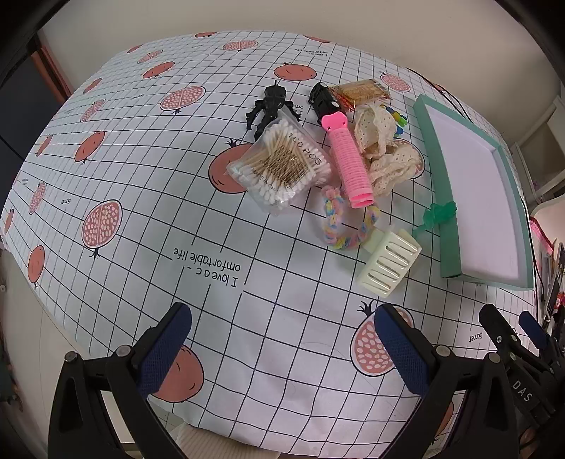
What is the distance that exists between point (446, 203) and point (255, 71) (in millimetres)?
336

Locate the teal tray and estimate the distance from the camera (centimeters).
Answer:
[438,198], 20.4 centimeters

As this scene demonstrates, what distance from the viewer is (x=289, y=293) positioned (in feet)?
0.58

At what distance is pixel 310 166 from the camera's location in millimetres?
183

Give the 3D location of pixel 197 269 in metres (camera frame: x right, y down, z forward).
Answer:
(-0.073, 0.023, 0.179)

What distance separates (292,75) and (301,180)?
229 mm

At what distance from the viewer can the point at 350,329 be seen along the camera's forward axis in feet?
0.55

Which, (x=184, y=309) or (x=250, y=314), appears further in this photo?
(x=250, y=314)

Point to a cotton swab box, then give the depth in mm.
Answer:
(279, 164), 173 mm

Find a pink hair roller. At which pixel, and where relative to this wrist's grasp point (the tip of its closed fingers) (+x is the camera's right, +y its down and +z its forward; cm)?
(348, 162), offset (5.8, -10.3, 4.0)

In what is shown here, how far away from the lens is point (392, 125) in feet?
0.54

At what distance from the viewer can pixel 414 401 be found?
0.14 metres

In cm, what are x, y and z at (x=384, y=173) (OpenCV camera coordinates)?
(9.3, -6.3, 17.3)

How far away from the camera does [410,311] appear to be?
0.568 feet

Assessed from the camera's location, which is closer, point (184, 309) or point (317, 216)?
point (184, 309)

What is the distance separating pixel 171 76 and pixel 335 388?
0.51 metres

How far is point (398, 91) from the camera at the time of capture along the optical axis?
0.28m

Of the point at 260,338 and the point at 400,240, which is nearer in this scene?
the point at 400,240

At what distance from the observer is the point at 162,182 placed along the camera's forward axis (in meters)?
0.20

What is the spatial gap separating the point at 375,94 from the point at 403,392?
1.195 ft

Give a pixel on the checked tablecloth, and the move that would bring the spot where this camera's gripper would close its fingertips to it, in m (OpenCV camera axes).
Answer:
(141, 226), offset (-0.142, -0.051, 0.057)
